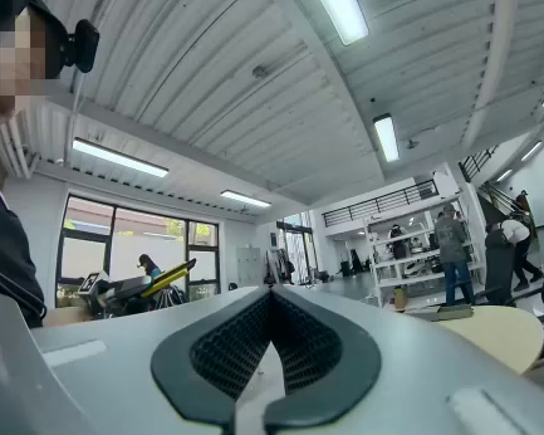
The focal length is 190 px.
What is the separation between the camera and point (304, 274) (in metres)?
6.576

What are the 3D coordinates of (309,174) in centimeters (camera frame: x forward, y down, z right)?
(350.5, -82.1, 72.3)

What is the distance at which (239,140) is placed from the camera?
233.2cm

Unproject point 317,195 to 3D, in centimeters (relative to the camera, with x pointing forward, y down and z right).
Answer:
(467.0, -54.3, 114.1)

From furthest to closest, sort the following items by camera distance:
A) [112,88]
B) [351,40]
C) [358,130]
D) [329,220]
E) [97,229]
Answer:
[329,220] > [97,229] > [358,130] > [112,88] > [351,40]

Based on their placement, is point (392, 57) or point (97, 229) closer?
point (392, 57)

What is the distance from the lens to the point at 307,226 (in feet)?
22.479

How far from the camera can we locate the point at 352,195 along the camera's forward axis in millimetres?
4272

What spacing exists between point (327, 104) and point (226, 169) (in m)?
1.722

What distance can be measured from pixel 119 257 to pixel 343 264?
280.64 inches

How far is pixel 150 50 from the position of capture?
3.327 feet

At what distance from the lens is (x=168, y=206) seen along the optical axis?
388.3cm

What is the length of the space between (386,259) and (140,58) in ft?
14.813

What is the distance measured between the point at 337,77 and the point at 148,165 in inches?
89.82

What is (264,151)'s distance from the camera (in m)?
2.649

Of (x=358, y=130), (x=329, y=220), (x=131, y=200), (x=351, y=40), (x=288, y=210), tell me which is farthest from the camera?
(x=329, y=220)

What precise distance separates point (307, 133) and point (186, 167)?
1943 millimetres

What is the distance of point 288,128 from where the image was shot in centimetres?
221.4

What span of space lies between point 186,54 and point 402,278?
4531 millimetres

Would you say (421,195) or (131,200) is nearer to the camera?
(131,200)

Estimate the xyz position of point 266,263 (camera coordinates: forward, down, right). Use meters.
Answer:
(5.783, 1.409, -0.152)

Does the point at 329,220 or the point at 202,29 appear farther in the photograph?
the point at 329,220

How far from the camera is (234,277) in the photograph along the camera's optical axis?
4.557 m
